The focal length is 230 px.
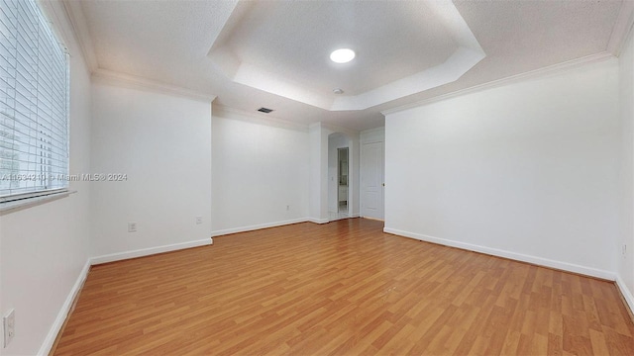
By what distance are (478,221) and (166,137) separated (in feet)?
15.2

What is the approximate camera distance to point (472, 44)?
2.46 metres

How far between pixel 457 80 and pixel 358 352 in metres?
3.32

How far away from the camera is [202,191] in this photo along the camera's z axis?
361 cm

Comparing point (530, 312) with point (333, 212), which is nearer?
point (530, 312)

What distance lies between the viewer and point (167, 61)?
2656 millimetres

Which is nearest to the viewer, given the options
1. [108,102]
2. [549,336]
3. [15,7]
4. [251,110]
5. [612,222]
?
[15,7]

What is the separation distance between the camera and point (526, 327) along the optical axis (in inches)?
64.7

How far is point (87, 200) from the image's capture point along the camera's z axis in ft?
8.54

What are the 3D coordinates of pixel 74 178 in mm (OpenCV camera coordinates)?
(-2238, 5, 2102)

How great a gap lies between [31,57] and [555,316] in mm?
3904

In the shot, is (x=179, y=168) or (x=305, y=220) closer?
(x=179, y=168)

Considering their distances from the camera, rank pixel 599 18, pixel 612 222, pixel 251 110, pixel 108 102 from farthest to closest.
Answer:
pixel 251 110, pixel 108 102, pixel 612 222, pixel 599 18

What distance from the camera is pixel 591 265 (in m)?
2.48

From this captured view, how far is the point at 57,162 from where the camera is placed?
170 centimetres

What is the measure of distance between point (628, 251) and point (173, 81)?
5.28 m

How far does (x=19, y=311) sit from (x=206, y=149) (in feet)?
9.07

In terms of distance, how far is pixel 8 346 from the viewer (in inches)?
39.6

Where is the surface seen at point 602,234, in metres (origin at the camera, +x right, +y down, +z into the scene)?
(3.06, 0.61, 2.44)

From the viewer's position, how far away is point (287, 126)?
521cm

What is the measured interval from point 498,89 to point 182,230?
4923 mm

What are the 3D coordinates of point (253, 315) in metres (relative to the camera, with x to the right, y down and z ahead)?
(-0.50, 1.08, 1.77)

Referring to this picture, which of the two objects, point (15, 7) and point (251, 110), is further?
point (251, 110)
